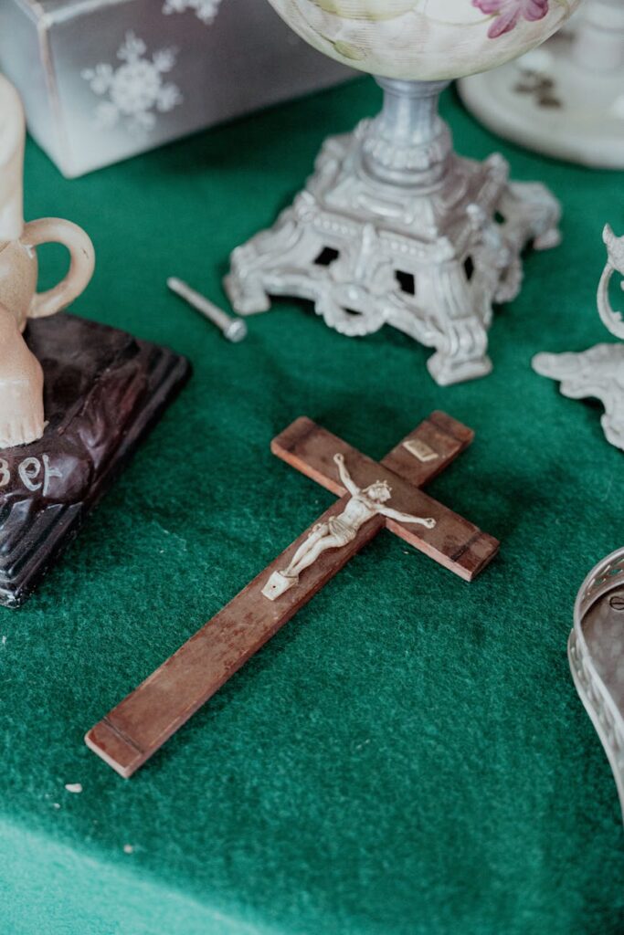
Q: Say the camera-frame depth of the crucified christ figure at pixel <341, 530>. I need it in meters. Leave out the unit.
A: 0.702
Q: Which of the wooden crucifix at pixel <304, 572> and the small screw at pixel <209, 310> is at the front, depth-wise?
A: wooden crucifix
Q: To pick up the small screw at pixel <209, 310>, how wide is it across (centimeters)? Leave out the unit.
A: 0.9
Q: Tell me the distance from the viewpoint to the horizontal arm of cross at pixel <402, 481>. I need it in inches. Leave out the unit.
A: 28.6
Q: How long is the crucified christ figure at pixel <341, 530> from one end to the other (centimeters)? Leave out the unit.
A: 7.4
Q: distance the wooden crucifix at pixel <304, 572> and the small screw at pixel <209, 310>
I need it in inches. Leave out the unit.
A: 7.3
